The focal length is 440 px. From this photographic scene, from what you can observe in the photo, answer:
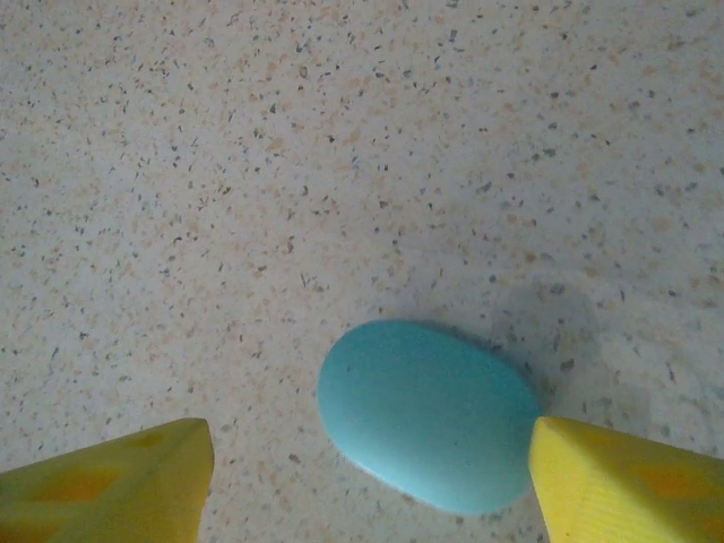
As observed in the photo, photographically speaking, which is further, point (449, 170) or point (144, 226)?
point (144, 226)

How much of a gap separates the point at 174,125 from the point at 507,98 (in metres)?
0.131

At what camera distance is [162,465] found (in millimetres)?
72

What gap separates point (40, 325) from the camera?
19.8 centimetres

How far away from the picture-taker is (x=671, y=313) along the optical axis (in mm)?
114

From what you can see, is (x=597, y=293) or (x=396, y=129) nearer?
(x=597, y=293)

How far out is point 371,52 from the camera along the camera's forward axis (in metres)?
0.153

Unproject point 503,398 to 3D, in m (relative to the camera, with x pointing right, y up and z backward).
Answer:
(0.035, -0.031, -0.110)

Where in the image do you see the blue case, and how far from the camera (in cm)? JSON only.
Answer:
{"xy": [429, 413], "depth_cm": 10.9}

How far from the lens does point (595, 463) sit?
68 mm

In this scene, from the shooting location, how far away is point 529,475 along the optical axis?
0.105 m

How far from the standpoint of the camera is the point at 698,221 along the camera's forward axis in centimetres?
11.4

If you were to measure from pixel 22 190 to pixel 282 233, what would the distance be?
0.149 meters

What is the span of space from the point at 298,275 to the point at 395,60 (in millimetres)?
80

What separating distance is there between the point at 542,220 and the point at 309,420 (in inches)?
3.81

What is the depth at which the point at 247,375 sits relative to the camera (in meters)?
0.157

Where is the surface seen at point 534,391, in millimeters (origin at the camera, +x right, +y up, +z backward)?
(48, -33, -125)

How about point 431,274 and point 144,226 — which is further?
point 144,226
